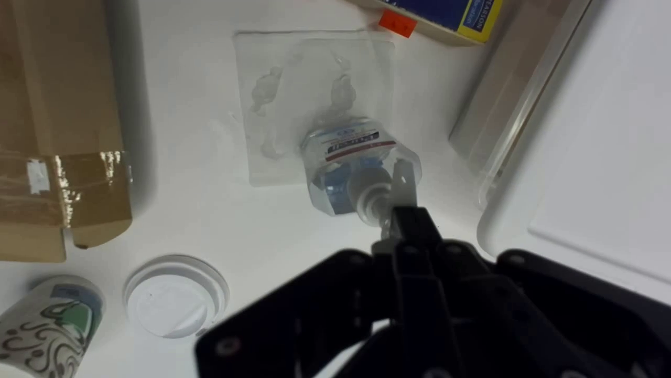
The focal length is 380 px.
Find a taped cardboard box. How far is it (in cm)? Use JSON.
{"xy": [64, 172], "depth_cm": 25.6}
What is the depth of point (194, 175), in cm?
33.0
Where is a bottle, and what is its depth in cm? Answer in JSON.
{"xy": [362, 167], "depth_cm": 22.8}
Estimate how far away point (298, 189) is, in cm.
34.6
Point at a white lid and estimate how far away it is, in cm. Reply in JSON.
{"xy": [175, 293], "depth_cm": 35.1}
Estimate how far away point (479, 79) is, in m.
0.332
